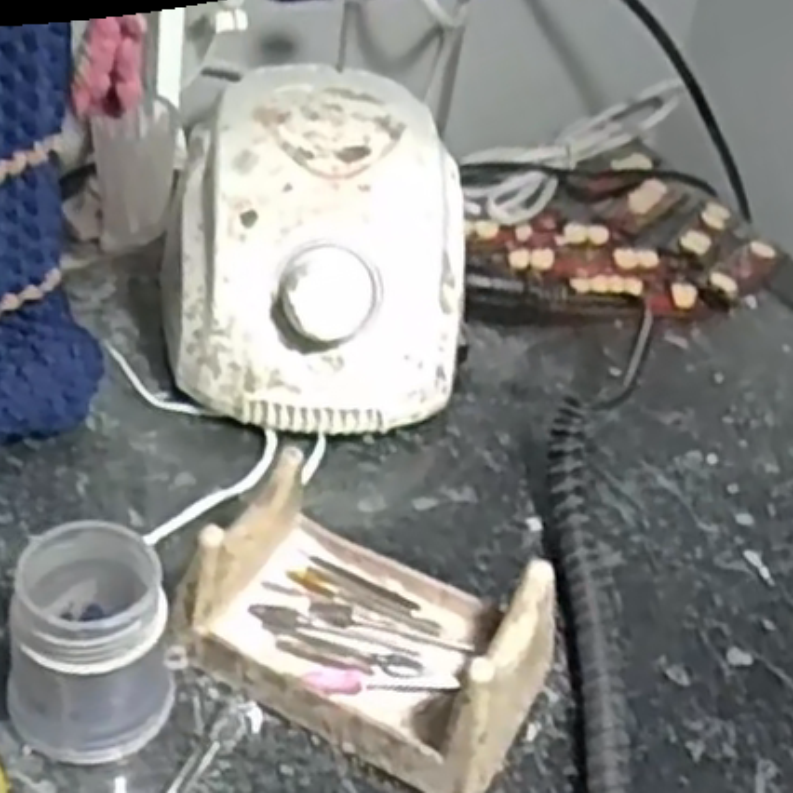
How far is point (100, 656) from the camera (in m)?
0.302
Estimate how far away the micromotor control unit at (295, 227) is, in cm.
45.5
